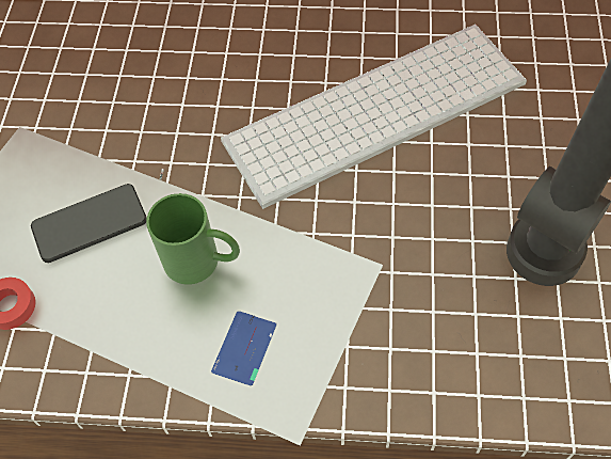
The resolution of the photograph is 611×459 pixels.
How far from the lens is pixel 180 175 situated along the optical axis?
1.103 m

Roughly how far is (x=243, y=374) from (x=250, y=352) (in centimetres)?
2.8

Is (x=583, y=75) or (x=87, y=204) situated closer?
(x=87, y=204)

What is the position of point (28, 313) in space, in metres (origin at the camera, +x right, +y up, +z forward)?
(-0.346, -0.105, 0.994)

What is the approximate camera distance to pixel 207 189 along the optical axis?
42.88 inches

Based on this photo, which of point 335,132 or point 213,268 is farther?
point 335,132

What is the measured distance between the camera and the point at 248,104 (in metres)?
1.163

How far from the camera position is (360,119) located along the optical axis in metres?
1.120

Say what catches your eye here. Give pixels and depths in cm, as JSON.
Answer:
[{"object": "mug", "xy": [180, 226], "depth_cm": 102.4}, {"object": "phone", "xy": [87, 223], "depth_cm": 105.8}, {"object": "keyboard", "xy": [369, 114], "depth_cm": 112.3}, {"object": "card", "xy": [244, 348], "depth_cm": 96.8}]

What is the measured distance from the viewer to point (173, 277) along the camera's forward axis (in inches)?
39.68

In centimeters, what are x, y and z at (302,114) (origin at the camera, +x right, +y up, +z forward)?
(-0.5, 16.4, 112.8)

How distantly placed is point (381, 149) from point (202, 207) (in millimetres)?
286

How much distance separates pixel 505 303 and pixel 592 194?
0.616 ft

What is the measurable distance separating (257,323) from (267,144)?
264 millimetres

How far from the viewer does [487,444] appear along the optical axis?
89.9 cm

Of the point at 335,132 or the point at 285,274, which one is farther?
the point at 335,132

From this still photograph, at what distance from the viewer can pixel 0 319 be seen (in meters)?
0.980

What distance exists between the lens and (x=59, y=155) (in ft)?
3.700
